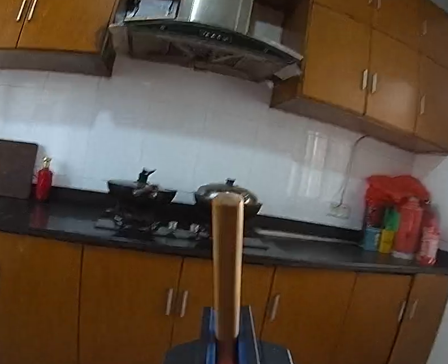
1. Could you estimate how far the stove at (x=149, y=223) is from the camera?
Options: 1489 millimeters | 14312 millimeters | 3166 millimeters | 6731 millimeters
1489 millimeters
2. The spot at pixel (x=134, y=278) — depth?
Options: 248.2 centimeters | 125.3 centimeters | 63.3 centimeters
125.3 centimeters
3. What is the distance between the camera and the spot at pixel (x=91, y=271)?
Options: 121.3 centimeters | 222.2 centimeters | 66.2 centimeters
121.3 centimeters
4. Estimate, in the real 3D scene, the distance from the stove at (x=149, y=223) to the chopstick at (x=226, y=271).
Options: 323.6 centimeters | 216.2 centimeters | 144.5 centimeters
144.5 centimeters
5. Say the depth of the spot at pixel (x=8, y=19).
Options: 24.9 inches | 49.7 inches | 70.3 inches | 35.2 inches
49.7 inches
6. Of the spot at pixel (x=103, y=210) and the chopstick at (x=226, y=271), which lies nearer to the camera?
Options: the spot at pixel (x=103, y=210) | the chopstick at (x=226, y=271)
the chopstick at (x=226, y=271)
